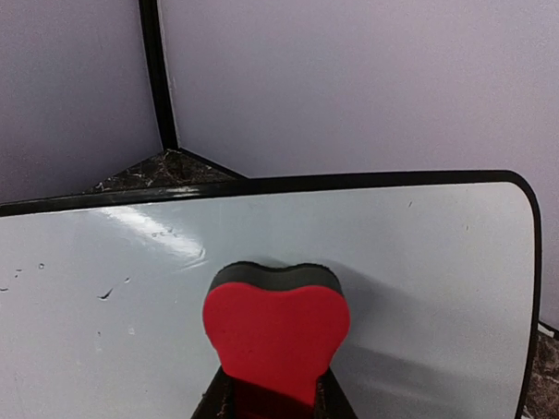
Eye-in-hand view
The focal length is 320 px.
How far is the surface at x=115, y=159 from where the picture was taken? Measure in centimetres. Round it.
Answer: 65 centimetres.
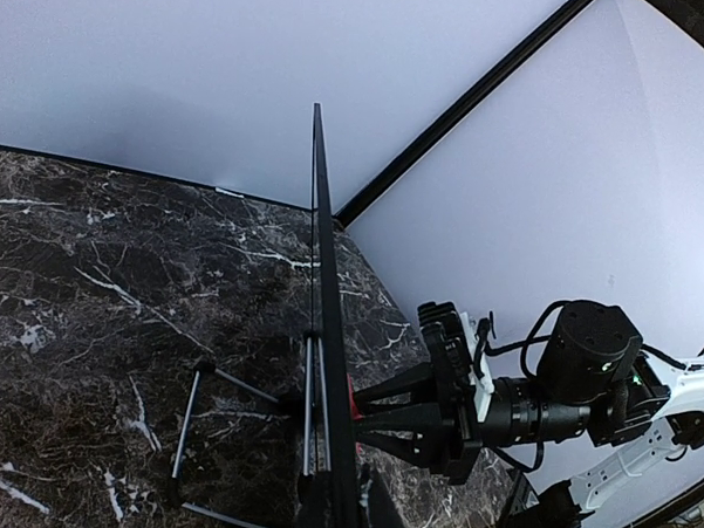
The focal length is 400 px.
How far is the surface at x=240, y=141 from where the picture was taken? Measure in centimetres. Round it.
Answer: 62 centimetres.
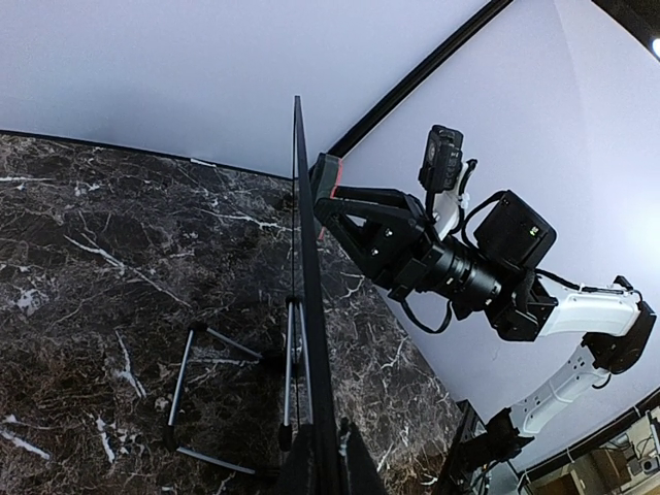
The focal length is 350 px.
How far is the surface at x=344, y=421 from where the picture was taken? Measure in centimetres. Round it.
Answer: 45 centimetres.
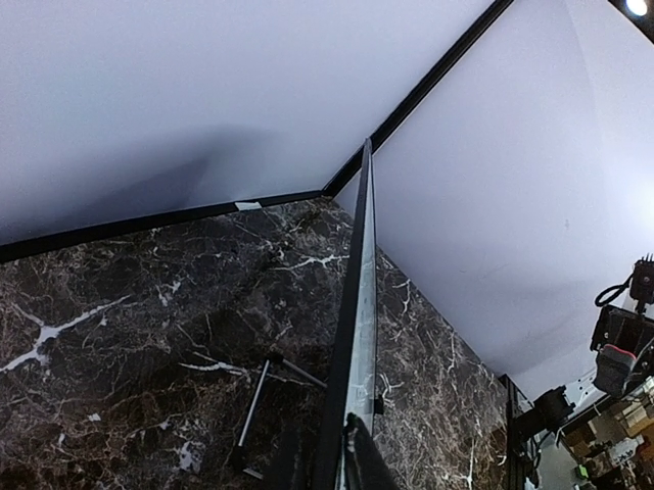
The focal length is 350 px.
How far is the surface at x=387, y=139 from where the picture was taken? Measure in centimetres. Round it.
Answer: 88 centimetres.
